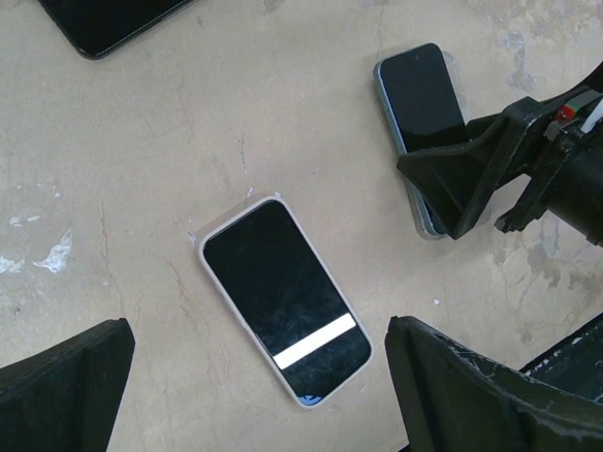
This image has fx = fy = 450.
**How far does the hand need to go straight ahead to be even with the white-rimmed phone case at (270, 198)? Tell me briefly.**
The white-rimmed phone case: 161 millimetres.

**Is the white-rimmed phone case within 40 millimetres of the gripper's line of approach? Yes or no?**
no

